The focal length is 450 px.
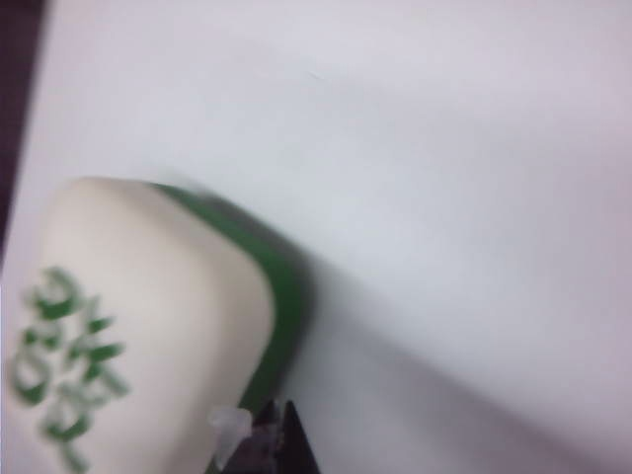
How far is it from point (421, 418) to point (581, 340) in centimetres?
5.3

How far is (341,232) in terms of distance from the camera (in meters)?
0.154

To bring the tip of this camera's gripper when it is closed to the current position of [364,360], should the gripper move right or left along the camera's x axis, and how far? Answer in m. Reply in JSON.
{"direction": "right", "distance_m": 0.023}

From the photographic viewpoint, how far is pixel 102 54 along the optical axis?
0.214m

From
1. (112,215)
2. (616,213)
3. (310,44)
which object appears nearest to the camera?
(616,213)

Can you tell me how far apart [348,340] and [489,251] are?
5.6 cm

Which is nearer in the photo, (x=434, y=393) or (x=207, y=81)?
(x=434, y=393)

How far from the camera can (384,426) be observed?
0.149 m

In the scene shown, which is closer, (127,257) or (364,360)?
(127,257)

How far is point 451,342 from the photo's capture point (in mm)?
137

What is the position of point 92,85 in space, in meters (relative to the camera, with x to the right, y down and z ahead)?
(-0.111, -0.073, 0.218)

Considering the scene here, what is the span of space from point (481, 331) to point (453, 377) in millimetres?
17

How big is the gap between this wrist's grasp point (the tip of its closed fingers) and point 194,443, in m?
0.045

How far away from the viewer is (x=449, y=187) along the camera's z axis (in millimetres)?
136

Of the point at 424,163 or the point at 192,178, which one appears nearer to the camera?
the point at 424,163

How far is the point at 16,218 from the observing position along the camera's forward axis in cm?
25.3

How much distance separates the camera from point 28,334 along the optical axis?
147 mm

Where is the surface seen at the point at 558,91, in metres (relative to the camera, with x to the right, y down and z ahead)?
(0.063, -0.039, 0.120)

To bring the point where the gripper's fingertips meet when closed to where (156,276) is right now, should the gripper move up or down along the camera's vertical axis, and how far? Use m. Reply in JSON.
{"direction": "up", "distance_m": 0.026}

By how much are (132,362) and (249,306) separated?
0.118ft

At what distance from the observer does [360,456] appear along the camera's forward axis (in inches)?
6.03

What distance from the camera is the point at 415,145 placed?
5.52 inches

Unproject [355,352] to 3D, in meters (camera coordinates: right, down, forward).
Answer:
(0.012, 0.040, 0.153)

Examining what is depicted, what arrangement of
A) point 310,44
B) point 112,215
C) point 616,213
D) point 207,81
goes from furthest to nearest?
1. point 207,81
2. point 310,44
3. point 112,215
4. point 616,213

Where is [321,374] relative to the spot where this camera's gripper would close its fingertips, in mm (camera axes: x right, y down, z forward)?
(9, 12, 63)

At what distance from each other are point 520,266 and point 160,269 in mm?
101

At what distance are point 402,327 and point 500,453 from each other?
0.045m
